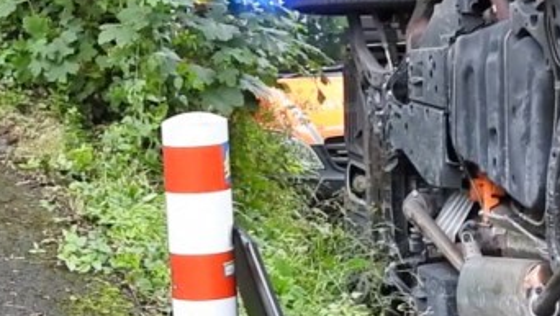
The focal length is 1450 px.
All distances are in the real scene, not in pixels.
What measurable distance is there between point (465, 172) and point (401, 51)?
1114 millimetres

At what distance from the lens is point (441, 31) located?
6234mm

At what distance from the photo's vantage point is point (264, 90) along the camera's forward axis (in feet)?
25.8

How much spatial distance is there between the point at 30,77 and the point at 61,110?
1.04 ft

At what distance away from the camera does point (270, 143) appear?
27.1 ft

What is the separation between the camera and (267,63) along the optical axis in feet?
26.0

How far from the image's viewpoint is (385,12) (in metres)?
7.03

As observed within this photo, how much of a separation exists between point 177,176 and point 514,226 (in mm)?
1921

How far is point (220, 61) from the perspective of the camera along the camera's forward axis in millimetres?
7624

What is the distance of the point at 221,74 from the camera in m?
7.58

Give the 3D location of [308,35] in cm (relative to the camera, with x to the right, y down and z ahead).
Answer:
(19, -83, 983)

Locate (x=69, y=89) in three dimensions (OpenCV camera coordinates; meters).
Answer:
(-1.13, -0.37, 7.73)

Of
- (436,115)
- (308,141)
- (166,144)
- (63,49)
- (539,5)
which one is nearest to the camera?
(166,144)

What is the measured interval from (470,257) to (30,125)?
2.64 metres

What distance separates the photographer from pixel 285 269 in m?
6.26

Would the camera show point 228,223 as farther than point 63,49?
No

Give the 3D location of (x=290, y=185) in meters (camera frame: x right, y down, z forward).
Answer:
(0.06, 0.16, 8.27)

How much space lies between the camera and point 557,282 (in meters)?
5.04

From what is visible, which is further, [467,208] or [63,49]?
[63,49]

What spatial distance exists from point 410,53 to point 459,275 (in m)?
1.07

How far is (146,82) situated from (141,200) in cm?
86

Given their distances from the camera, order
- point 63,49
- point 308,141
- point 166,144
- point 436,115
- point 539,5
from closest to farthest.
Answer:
point 166,144, point 539,5, point 436,115, point 63,49, point 308,141

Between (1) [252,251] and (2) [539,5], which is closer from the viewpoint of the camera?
(1) [252,251]
